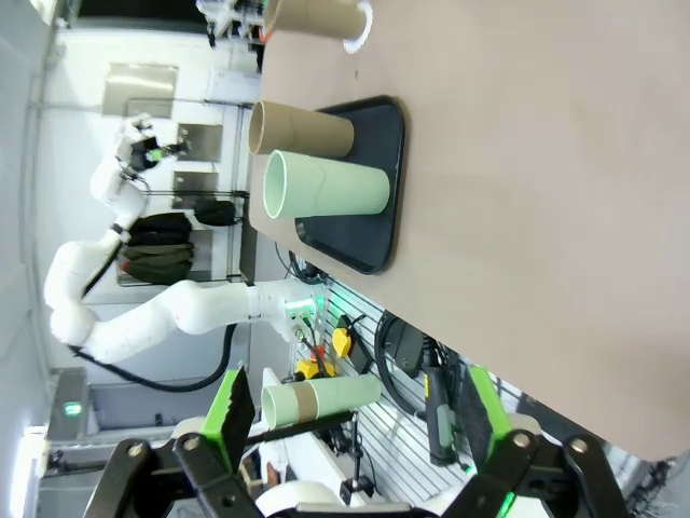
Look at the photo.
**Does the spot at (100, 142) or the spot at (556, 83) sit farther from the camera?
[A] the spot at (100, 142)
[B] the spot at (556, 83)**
[A]

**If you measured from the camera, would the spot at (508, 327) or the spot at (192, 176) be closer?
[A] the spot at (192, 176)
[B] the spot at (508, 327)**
[B]

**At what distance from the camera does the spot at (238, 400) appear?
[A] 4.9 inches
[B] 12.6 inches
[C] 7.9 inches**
[A]

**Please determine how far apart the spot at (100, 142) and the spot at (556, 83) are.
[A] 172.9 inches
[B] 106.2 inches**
[A]

